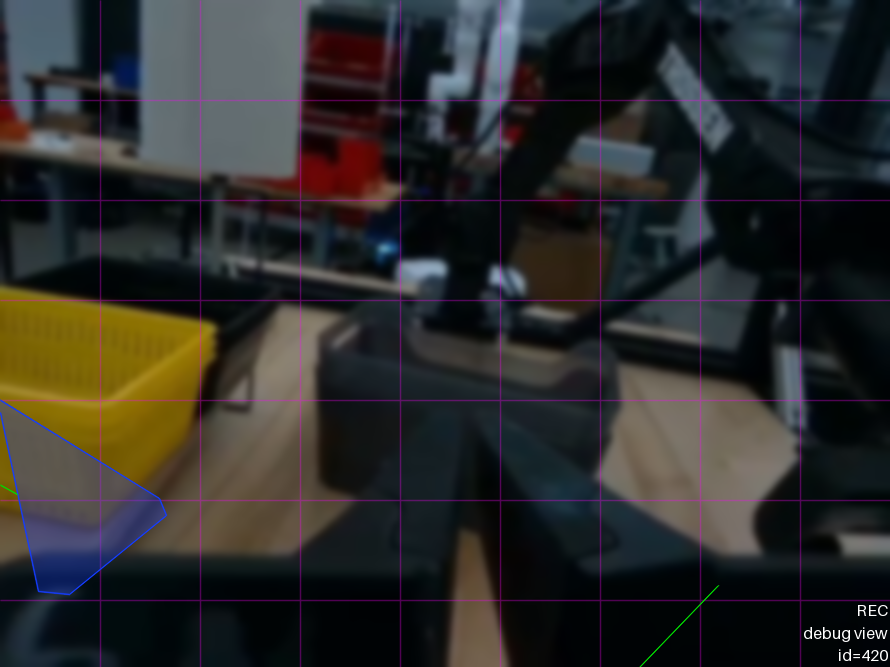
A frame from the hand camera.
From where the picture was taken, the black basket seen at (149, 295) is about 46 cm away.
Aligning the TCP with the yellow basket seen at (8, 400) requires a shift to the left.
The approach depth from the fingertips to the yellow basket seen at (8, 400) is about 13 cm.
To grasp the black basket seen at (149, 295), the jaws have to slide left.
